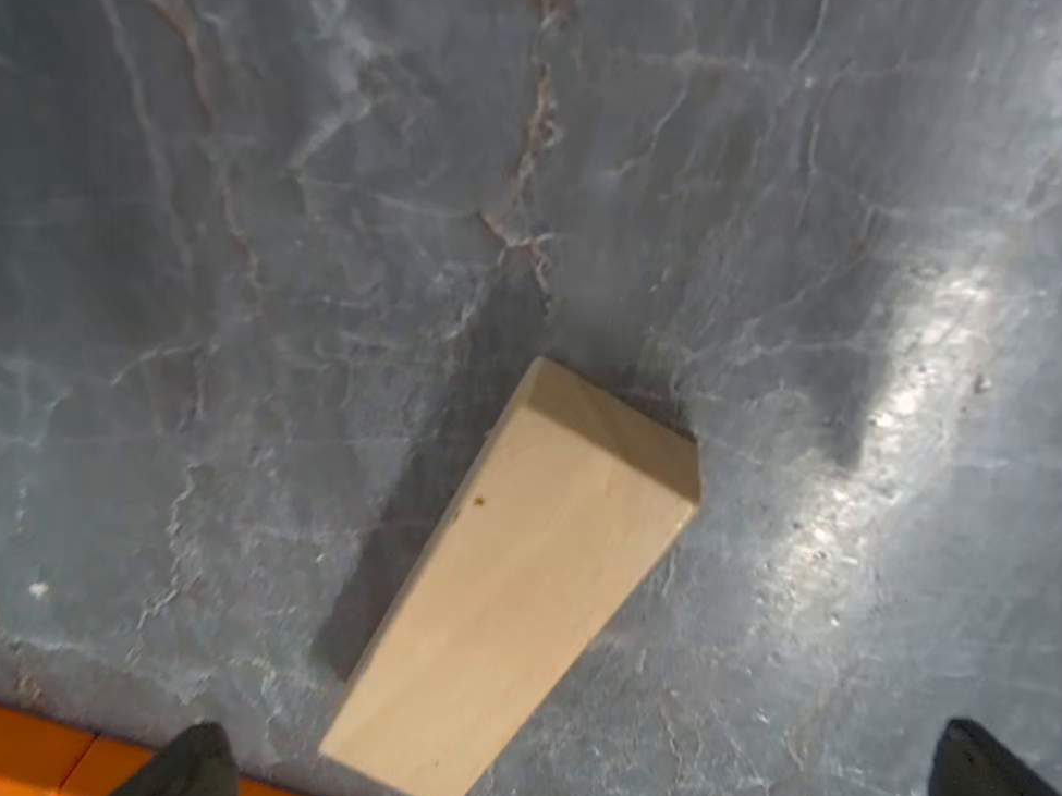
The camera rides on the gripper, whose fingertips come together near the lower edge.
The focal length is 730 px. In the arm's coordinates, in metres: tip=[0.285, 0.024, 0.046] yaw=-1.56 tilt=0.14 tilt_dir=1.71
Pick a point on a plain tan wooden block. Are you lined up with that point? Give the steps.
Plain tan wooden block: pixel (578, 496)
Spot straight below the gripper: (613, 622)
Error right in the picture ≈ -0.005 m
Error up in the picture ≈ 0.024 m
Picture right, in the arm's axes = (cos(yaw), sin(yaw)) = (cos(-1.56), sin(-1.56)) = (0.011, -1.000)
Picture up, in the arm's axes = (-sin(yaw), cos(yaw)) = (1.000, 0.011)
Move = error right · picture right + error up · picture up = -0.005 · (0.011, -1.000) + 0.024 · (1.000, 0.011) = (0.024, 0.005) m
Goal = tip + move = (0.285, 0.024) + (0.024, 0.005) = (0.309, 0.029) m
Distance to move = √(0.024² + 0.005²) = 0.025 m
Lined up (within 0.02 m)? 0.025 ≥ 0.02, so no
